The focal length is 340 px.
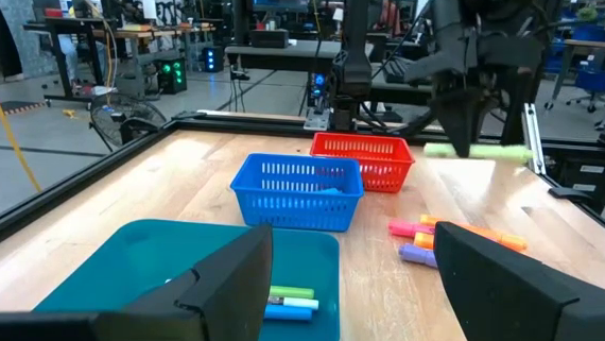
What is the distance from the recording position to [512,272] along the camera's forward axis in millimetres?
68

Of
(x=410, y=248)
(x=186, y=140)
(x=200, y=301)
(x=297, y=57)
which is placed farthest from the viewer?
(x=297, y=57)

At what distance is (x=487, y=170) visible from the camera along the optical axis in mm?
633

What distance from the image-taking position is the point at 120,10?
354.1 cm

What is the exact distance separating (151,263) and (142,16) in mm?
3971

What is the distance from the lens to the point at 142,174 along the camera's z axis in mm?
558

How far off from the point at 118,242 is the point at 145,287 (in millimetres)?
52

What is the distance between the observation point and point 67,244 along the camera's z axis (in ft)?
1.253

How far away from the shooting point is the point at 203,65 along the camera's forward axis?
15.564ft

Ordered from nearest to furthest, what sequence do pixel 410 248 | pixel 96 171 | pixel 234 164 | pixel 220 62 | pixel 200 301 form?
1. pixel 200 301
2. pixel 410 248
3. pixel 96 171
4. pixel 234 164
5. pixel 220 62

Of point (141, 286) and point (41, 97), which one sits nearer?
point (141, 286)

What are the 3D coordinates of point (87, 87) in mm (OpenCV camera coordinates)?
(-2258, -871, 3709)

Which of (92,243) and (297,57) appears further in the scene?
(297,57)

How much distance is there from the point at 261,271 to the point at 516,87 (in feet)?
2.556

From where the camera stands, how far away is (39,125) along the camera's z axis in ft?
10.914

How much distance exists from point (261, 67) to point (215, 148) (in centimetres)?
51.8

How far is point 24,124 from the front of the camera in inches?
130.32

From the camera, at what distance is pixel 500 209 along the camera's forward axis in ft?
1.617

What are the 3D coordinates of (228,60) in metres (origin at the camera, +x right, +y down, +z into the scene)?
(-0.244, -0.367, 1.159)

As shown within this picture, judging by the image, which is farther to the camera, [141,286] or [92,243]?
[92,243]

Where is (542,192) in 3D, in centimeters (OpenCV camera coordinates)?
(40.4, 3.7, 55.3)

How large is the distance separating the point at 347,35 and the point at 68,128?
347.8 centimetres

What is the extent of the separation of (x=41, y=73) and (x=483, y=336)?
5207 millimetres
